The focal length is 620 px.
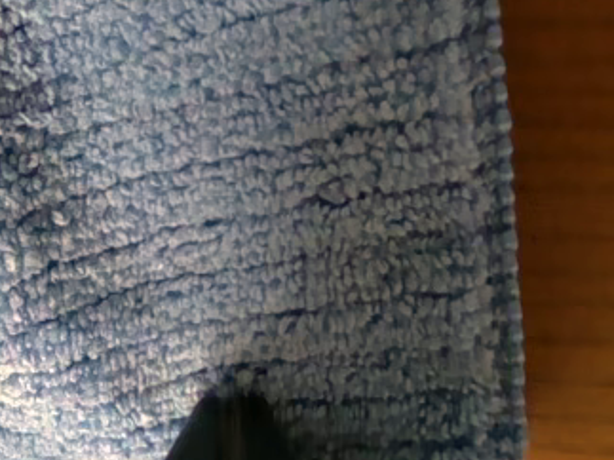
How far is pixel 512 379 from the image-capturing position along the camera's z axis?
0.087 m

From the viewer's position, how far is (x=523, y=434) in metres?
0.090

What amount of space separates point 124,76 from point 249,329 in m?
0.038

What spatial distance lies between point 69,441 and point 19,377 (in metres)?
0.015

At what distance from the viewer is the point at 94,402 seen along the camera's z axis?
0.093m

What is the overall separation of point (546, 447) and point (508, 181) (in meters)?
0.041

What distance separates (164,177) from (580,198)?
0.051 m

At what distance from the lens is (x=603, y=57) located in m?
0.072

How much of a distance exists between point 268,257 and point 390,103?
1.00 inches

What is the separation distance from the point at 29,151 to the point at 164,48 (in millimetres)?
24

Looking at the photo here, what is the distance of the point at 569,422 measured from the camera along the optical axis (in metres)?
0.091

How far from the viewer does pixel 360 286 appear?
0.083 meters

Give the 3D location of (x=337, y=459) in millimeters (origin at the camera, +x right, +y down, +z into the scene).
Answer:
(4, 34, 95)

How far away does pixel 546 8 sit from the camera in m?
0.071

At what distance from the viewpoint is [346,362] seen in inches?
3.46

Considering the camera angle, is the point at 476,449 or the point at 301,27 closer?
the point at 301,27

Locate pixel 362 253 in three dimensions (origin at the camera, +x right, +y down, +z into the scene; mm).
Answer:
(7, 3, 82)

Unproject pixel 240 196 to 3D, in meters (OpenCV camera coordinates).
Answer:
(-0.009, -0.004, 0.080)

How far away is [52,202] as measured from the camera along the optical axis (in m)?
0.082
